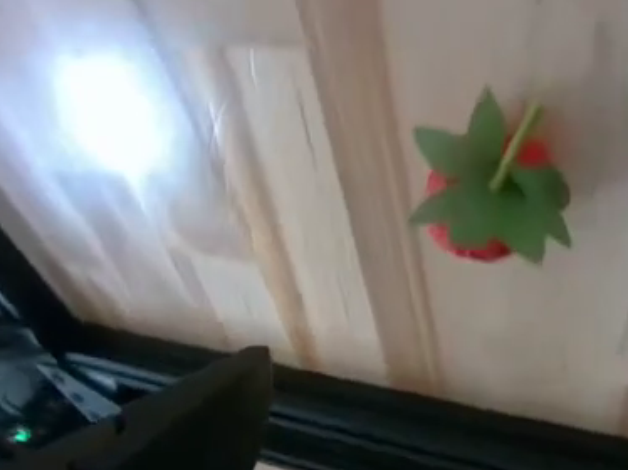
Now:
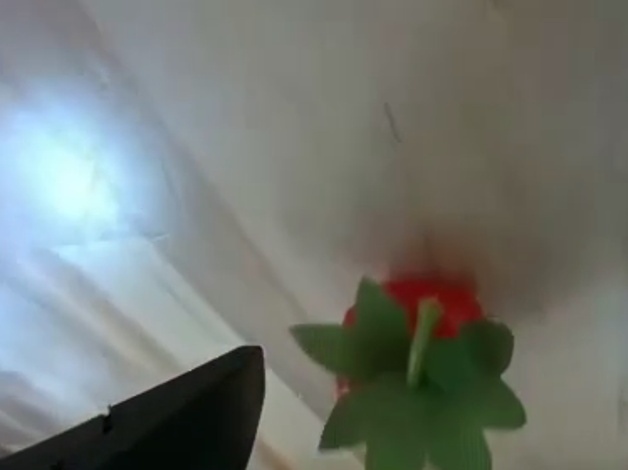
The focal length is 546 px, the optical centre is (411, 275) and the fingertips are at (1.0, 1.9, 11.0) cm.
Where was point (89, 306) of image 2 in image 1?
[228, 123]
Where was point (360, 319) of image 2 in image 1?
[472, 128]
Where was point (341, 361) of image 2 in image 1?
[444, 162]
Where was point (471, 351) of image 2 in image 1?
[541, 184]
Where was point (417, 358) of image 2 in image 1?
[509, 158]
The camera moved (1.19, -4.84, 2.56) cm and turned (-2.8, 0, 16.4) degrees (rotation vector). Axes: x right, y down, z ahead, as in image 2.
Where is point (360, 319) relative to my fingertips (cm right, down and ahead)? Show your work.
Match in image 1: (472, 128)
Lens distortion: small
Corrected for the turn = (472, 128) rotated by (2.8, 0, -16.4) degrees = (424, 88)
Parallax in y = 88 − 319 = -231 px
Pixels from centre = 88 − 275 = -187 px
Depth = (focal length × move down − pixels from centre × move ahead) ÷ parallax = (546 × (-4.84) − (-187) × 2.56) ÷ (-231) = (-2642.64 − (-478.72)) ÷ (-231) = -2163.92 ÷ (-231) = 9.4 cm
Right of the camera = (x − centre x) × depth ÷ focal length = (360 − 411) × 9.4 ÷ 546 = -0.9 cm
Down from the camera = (y − centre y) × depth ÷ focal length = (319 − 275) × 9.4 ÷ 546 = 0.8 cm
Offset = (right, down, depth) − fingertips = (-0.9, 0.8, 9.4) − (1.0, 1.9, 11.0) = (-1.9, -1.1, -1.6) cm
Between the fingers? maybe
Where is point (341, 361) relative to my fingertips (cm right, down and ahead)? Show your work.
Match in image 1: (444, 162)
Lens distortion: small
Corrected for the turn = (444, 162) rotated by (2.8, 0, -16.4) degrees = (407, 129)
Parallax in y = 129 − 361 = -232 px
Pixels from centre = 129 − 275 = -146 px
Depth = (focal length × move down − pixels from centre × move ahead) ÷ parallax = (546 × (-4.84) − (-146) × 2.56) ÷ (-232) = (-2642.64 − (-373.76)) ÷ (-232) = -2268.88 ÷ (-232) = 9.8 cm
Right of the camera = (x − centre x) × depth ÷ focal length = (341 − 411) × 9.8 ÷ 546 = -1.3 cm
Down from the camera = (y − centre y) × depth ÷ focal length = (361 − 275) × 9.8 ÷ 546 = 1.5 cm
Offset = (right, down, depth) − fingertips = (-1.3, 1.5, 9.8) − (1.0, 1.9, 11.0) = (-2.3, -0.4, -1.2) cm
Between the fingers? maybe
